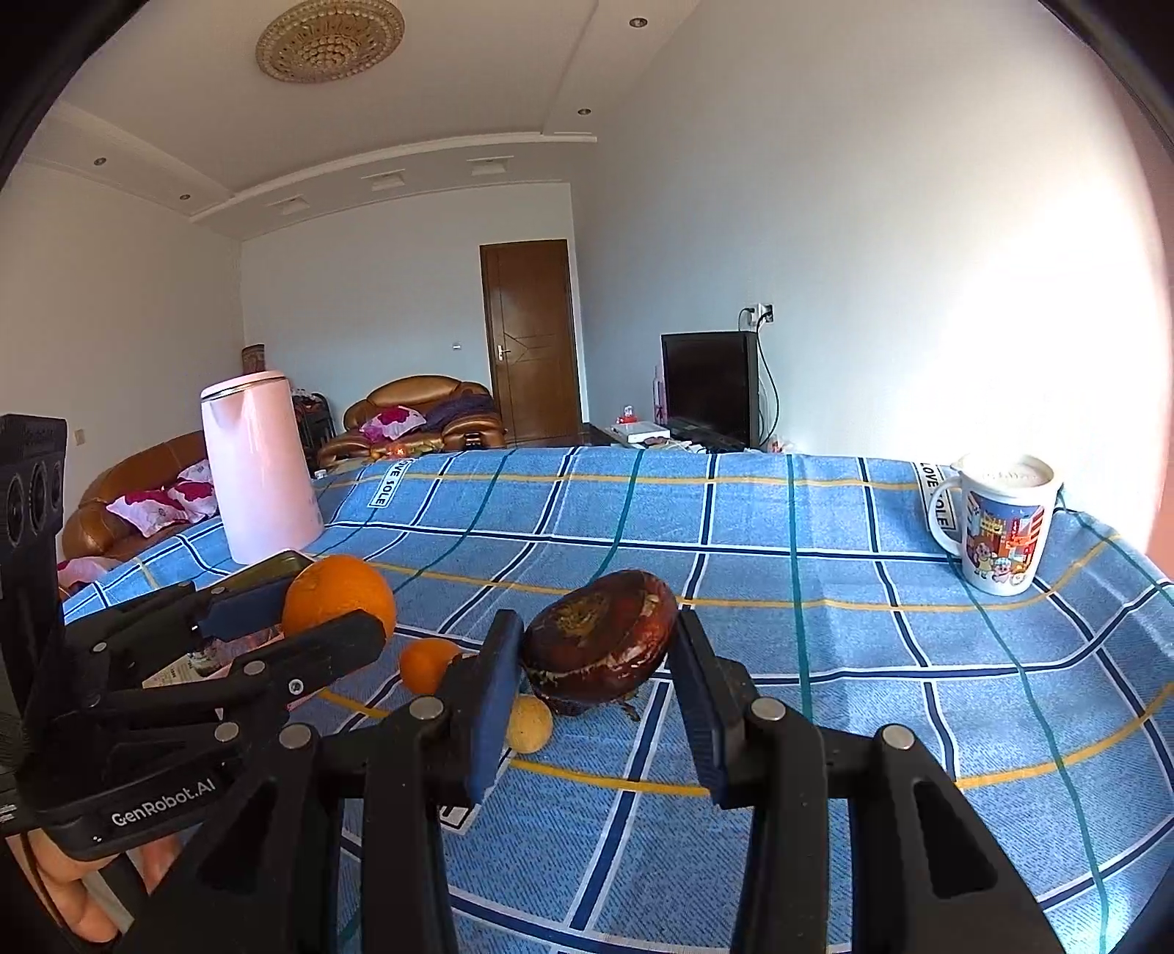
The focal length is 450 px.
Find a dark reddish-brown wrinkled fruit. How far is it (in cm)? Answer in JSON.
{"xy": [601, 641], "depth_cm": 10.1}
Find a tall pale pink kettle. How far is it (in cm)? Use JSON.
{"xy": [266, 498], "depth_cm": 41.7}
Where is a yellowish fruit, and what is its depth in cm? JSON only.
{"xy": [532, 723], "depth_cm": 19.0}
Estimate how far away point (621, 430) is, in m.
2.370
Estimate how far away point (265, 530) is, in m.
0.420
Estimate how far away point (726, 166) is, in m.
1.481
